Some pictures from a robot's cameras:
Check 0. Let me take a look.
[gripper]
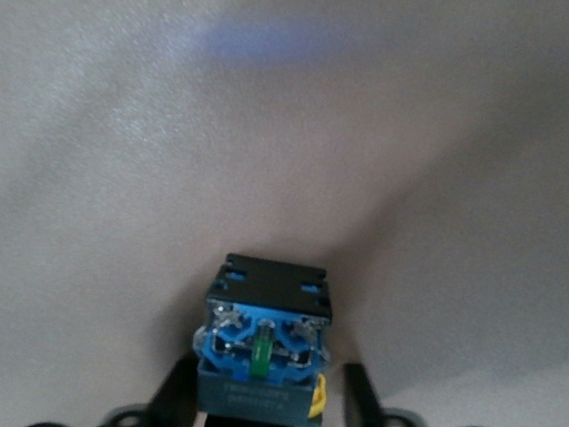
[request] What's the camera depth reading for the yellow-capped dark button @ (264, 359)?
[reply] In this image, the depth of the yellow-capped dark button @ (264, 359) is roughly 11.5cm.
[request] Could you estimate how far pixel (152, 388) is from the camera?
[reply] From where the picture was taken, pixel (152, 388) is about 15.8cm away.
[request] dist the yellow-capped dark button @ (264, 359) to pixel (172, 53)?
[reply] Measured point to point, the yellow-capped dark button @ (264, 359) and pixel (172, 53) are 8.6cm apart.
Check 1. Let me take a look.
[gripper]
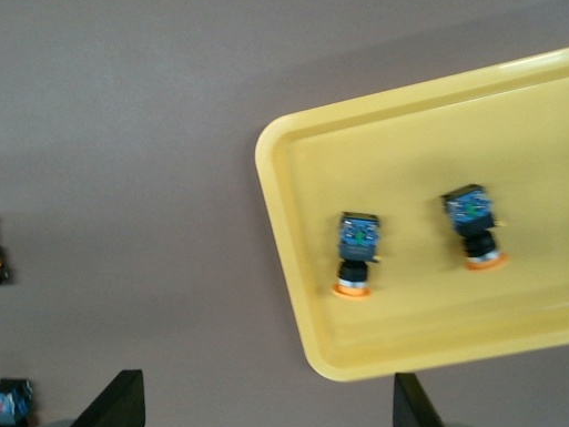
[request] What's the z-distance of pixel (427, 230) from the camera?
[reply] The estimated depth of pixel (427, 230) from the camera is 40.7cm.
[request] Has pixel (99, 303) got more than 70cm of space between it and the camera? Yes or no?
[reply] no
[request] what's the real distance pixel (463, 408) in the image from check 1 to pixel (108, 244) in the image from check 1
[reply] The real-world distance between pixel (463, 408) in the image from check 1 and pixel (108, 244) in the image from check 1 is approximately 41.3cm.
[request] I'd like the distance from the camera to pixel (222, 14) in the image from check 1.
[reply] Measured from the camera, pixel (222, 14) in the image from check 1 is 38.3cm away.
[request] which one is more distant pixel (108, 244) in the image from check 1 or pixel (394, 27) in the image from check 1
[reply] Of pixel (108, 244) in the image from check 1 and pixel (394, 27) in the image from check 1, the one with the larger depth is pixel (108, 244) in the image from check 1.
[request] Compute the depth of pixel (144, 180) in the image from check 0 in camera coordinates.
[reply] Seen from the camera, pixel (144, 180) in the image from check 0 lies at a depth of 13.1cm.
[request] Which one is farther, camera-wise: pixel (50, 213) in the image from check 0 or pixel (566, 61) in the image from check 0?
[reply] Of the two, pixel (50, 213) in the image from check 0 and pixel (566, 61) in the image from check 0, the farther is pixel (50, 213) in the image from check 0.
